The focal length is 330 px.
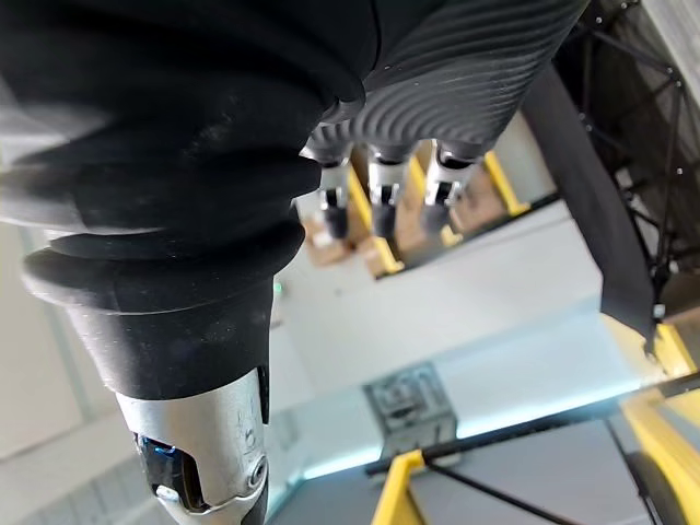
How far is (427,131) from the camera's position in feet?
0.277

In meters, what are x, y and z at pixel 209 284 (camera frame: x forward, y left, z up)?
(0.060, 0.024, -0.002)

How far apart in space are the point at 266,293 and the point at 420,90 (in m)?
0.055

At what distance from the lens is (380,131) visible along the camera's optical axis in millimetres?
86

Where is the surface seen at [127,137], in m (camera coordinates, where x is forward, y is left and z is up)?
(0.042, 0.027, 0.018)

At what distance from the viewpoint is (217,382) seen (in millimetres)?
75

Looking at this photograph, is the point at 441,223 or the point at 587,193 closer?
the point at 441,223

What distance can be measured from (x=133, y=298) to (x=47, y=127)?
28mm

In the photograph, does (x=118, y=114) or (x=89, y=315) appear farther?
(x=89, y=315)

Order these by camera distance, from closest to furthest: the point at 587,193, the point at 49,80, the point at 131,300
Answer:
the point at 49,80
the point at 131,300
the point at 587,193

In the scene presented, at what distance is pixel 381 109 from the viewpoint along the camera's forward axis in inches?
2.97

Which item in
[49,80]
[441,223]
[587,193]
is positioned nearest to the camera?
[49,80]

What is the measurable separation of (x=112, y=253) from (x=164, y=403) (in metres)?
0.037

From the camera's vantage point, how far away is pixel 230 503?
3.44 inches

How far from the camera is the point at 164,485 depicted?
8.1 cm

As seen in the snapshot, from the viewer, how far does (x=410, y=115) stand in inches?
3.02

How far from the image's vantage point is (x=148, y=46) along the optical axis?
3.7 centimetres

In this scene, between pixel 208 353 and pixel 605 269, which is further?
pixel 605 269

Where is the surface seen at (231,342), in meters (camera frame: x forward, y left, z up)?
(0.074, 0.025, -0.015)

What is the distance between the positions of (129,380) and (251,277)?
0.035 meters

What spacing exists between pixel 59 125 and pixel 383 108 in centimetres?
6.0

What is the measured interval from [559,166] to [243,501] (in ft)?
4.776

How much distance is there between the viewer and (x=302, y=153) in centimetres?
10.8
